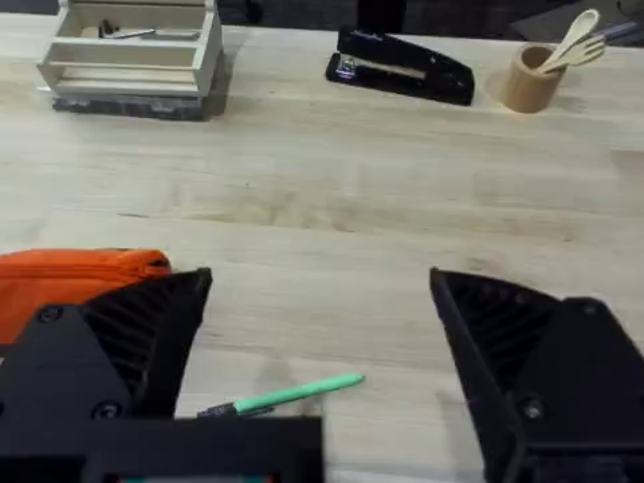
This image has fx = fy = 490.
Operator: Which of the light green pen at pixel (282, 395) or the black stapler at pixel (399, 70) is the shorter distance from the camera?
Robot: the light green pen
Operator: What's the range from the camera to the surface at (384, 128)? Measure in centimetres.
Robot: roughly 58.7cm
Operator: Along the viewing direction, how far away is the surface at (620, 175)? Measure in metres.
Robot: roughly 0.553m
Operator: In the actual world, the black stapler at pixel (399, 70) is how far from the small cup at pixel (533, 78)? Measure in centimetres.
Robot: roughly 15.2cm
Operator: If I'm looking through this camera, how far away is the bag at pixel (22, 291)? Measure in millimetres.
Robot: roughly 395mm
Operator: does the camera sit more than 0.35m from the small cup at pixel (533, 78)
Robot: yes
